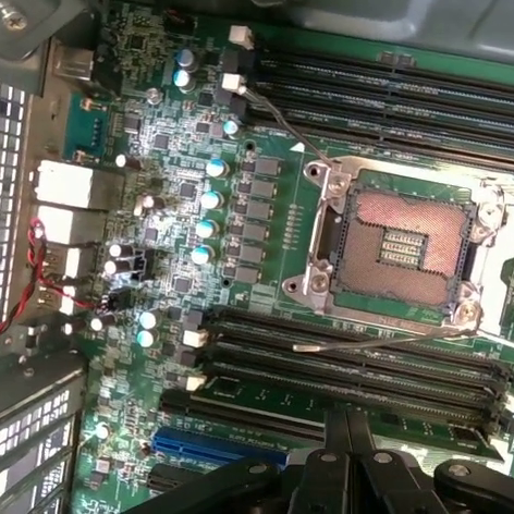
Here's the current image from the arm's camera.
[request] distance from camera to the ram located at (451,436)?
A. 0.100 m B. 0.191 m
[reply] B
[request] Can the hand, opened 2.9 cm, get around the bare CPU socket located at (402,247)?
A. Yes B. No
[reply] B
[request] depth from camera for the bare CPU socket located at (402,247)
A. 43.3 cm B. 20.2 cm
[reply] B
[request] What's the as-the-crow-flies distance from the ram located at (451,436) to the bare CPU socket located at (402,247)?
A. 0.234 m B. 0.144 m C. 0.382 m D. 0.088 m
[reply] D
